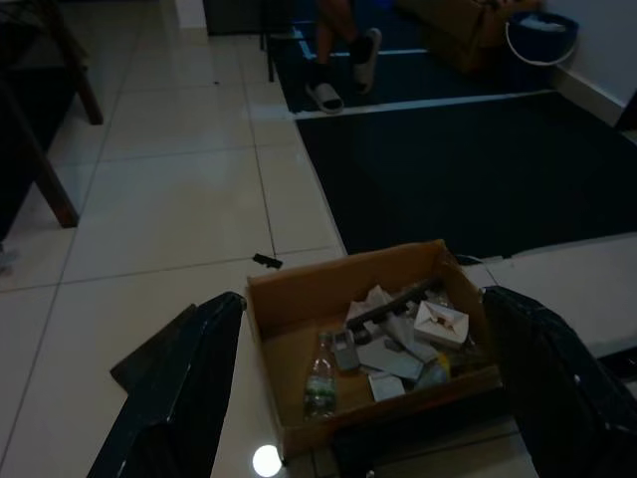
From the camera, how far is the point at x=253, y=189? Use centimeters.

126.4

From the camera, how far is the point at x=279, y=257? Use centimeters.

108.3

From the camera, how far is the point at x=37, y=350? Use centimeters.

87.6

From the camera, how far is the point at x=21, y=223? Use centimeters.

111.9

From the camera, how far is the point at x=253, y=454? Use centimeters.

75.4

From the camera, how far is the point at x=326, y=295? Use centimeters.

89.6

